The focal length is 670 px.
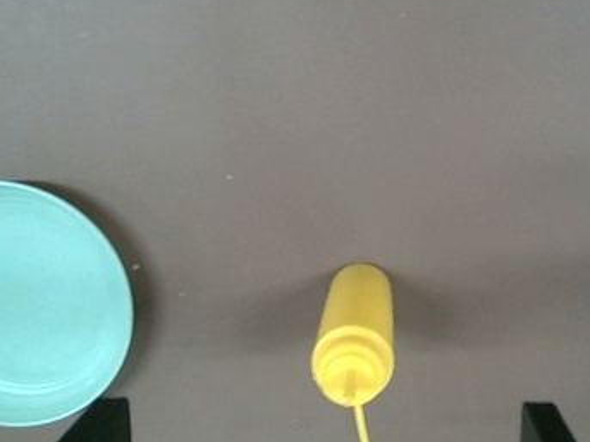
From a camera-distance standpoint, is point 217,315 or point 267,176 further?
point 217,315

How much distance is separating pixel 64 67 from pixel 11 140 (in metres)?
0.072

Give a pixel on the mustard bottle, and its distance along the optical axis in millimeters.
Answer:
[353,337], 390 millimeters

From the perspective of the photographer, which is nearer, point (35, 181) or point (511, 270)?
point (511, 270)

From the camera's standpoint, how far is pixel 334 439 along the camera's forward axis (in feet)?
1.846

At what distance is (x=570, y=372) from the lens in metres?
0.521

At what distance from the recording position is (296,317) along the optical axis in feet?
1.776

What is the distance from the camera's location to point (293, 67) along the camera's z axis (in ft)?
1.621

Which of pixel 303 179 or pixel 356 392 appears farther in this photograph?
pixel 303 179

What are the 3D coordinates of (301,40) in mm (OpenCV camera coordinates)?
(5, -134, 488)

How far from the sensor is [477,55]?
47.3cm

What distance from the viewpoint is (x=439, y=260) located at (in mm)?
514

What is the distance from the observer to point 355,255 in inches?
20.55

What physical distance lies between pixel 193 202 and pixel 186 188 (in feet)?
0.039

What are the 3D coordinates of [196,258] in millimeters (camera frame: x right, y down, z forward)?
(-76, 29, 541)

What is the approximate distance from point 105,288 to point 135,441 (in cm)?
13.8

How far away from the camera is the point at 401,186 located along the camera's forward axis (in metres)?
0.504

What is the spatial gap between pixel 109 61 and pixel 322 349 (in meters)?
0.276
